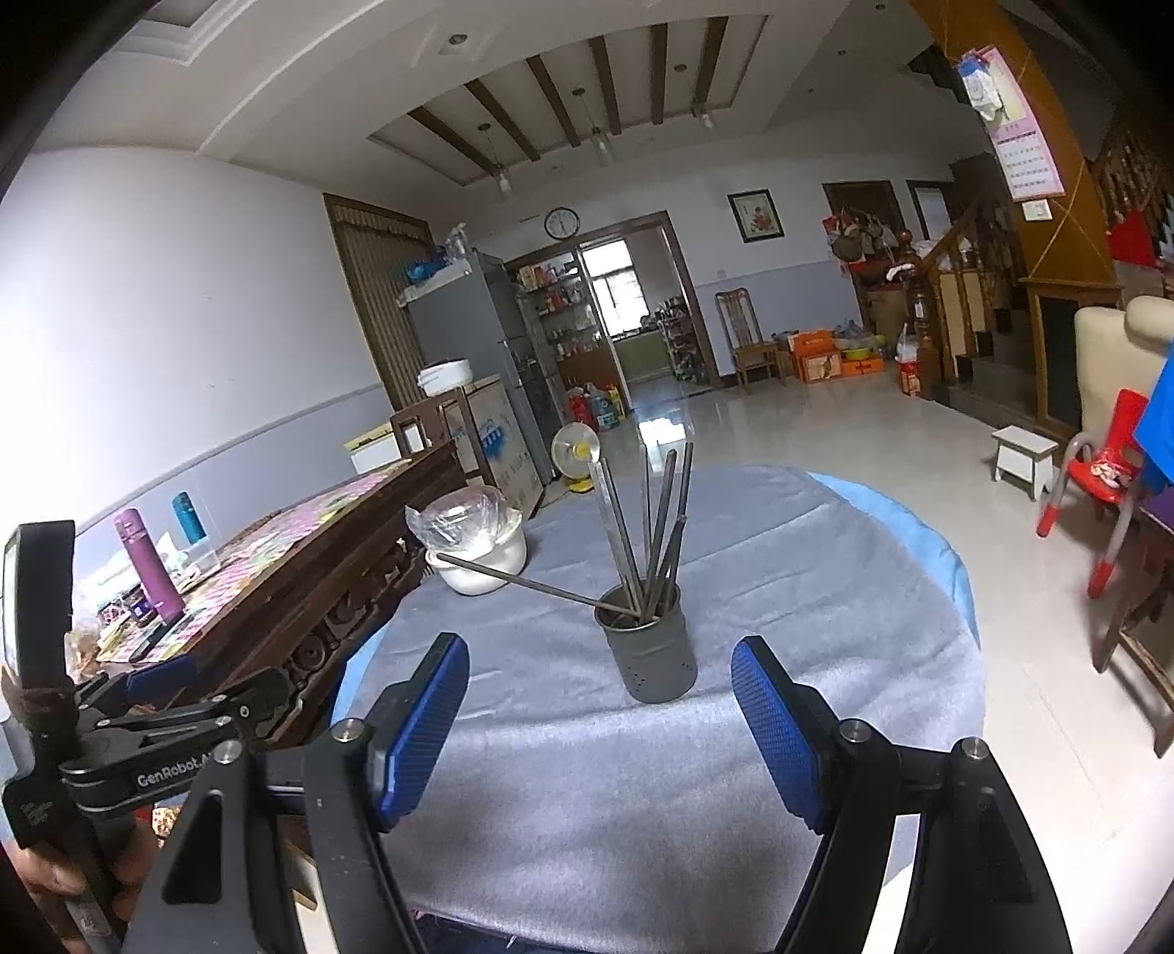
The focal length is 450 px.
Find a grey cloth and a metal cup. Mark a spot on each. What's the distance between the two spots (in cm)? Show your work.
Grey cloth: at (580, 816), depth ≈ 30.9 cm
Metal cup: at (654, 654), depth ≈ 37.9 cm
Offset in the image plane ≈ 13.8 cm
Depth offset = 37.9 - 30.9 = 7.0 cm
Total distance = √(offset in the image plane² + depth offset²) = √(13.8² + 7.0²) = 15.5 cm
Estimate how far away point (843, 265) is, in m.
3.699
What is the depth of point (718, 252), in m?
3.898
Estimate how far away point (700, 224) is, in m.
3.792
